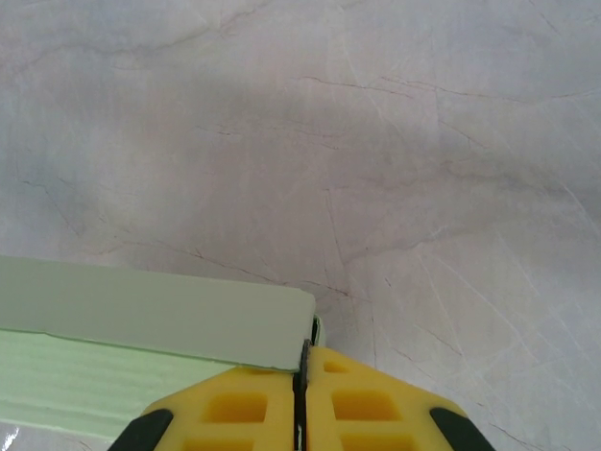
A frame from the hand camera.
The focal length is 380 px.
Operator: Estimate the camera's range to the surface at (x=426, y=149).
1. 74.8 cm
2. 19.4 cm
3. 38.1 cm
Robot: 2
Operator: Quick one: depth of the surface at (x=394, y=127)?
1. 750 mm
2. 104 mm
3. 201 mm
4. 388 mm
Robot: 3
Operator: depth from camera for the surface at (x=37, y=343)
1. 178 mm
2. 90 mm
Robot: 2
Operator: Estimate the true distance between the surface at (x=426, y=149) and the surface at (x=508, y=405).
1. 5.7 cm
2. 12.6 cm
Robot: 2
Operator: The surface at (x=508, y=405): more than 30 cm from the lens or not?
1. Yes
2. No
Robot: 2
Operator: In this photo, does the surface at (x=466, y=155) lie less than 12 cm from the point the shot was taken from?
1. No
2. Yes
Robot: 1
